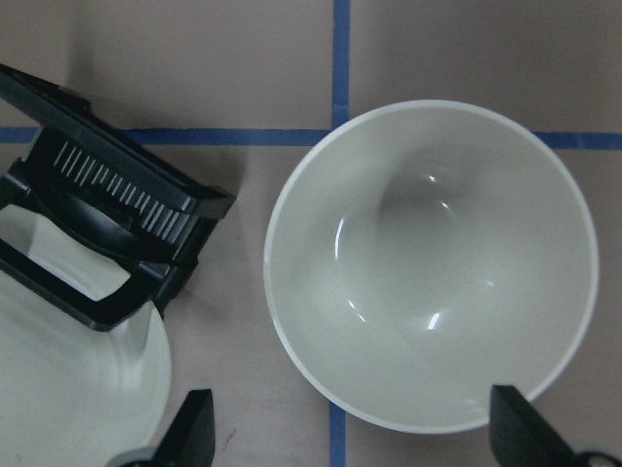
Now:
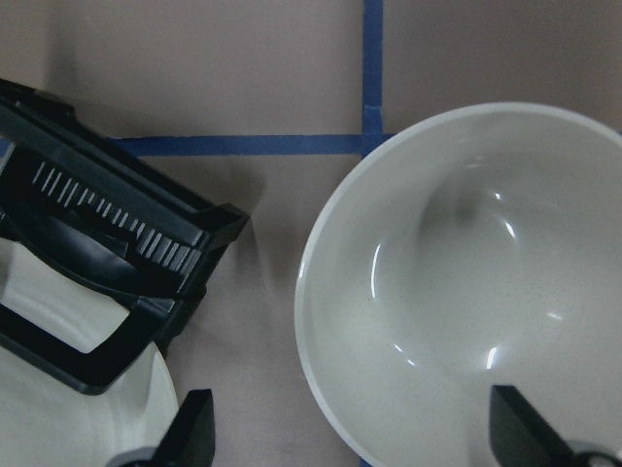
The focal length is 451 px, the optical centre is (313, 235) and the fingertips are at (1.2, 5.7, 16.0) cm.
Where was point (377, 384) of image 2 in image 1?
[339, 340]
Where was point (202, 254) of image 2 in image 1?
[194, 226]
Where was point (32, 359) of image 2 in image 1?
[52, 299]
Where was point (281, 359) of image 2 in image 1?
[261, 324]
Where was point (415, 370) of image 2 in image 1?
[373, 332]
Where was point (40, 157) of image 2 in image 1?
[64, 137]
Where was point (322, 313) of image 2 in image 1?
[291, 280]
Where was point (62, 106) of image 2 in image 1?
[80, 100]
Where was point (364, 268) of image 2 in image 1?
[331, 242]
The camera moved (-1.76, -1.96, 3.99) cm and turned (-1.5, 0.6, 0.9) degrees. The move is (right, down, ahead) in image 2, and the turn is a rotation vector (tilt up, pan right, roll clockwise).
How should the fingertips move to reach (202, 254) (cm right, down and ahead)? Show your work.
Same point in image 1: (194, 226)
Lens distortion: small
Corrected for the turn = (194, 226) rotated by (1.5, -0.6, -0.9) degrees = (189, 216)
Parallax in y = 216 - 254 = -38 px
Pixels from centre = 216 - 235 = -19 px
Depth = (focal length · move down - pixels from centre · move ahead) / parallax = (451 · (-1.96) - (-19) · 3.99) / (-38) = (-883.96 - (-75.81)) / (-38) = -808.15 / (-38) = 21.3 cm
Right of the camera = (x - centre x) · depth / focal length = (202 - 313) · 21.3 / 451 = -5.2 cm
Down from the camera = (y - centre y) · depth / focal length = (254 - 235) · 21.3 / 451 = 0.9 cm
Offset = (right, down, depth) - fingertips = (-5.2, 0.9, 21.3) - (1.2, 5.7, 16.0) = (-6.4, -4.8, 5.3) cm
If I closed now, would that point be between the fingertips? no
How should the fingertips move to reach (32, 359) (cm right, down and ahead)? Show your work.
Same point in image 1: (52, 299)
Lens distortion: small
Corrected for the turn = (52, 299) rotated by (1.5, -0.6, -0.9) degrees = (48, 291)
Parallax in y = 291 - 359 = -68 px
Pixels from centre = 291 - 235 = 56 px
Depth = (focal length · move down - pixels from centre · move ahead) / parallax = (451 · (-1.96) - 56 · 3.99) / (-68) = (-883.96 - 223.44) / (-68) = -1107.4 / (-68) = 16.3 cm
Right of the camera = (x - centre x) · depth / focal length = (32 - 313) · 16.3 / 451 = -10.2 cm
Down from the camera = (y - centre y) · depth / focal length = (359 - 235) · 16.3 / 451 = 4.5 cm
Offset = (right, down, depth) - fingertips = (-10.2, 4.5, 16.3) - (1.2, 5.7, 16.0) = (-11.4, -1.2, 0.3) cm
If I closed now, would that point be between the fingertips? no
